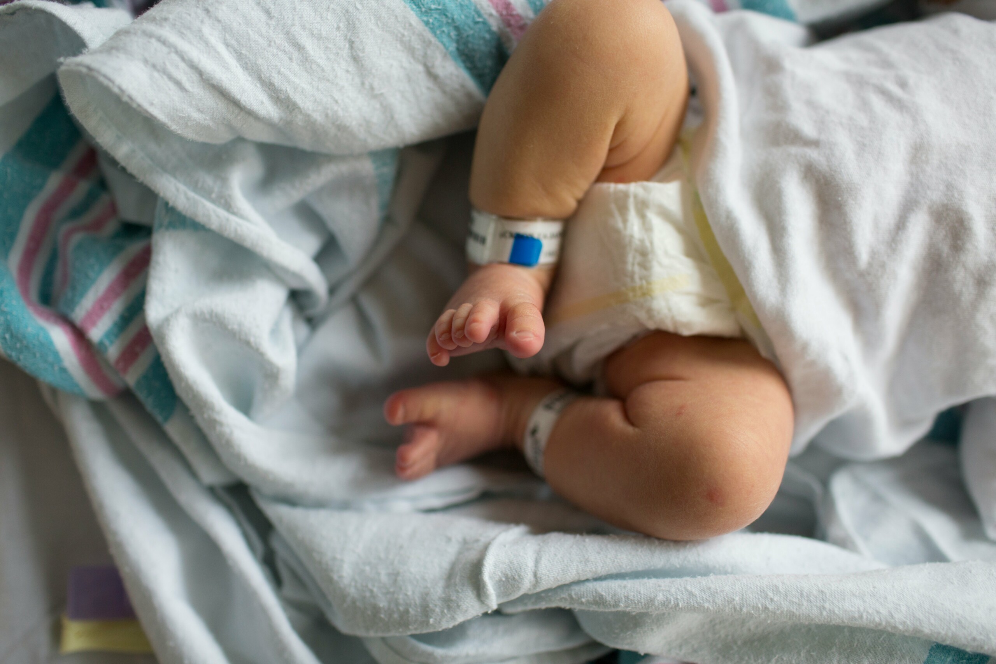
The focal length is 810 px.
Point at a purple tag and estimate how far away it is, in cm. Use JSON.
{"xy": [98, 594], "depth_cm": 33.9}
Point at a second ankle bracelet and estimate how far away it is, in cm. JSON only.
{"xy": [544, 426], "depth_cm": 31.6}
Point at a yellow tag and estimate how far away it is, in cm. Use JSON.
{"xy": [104, 636], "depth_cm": 33.5}
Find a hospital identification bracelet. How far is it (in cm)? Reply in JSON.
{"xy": [513, 240], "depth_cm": 30.1}
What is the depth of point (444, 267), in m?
0.353
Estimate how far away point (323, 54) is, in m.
0.273
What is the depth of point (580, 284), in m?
0.303
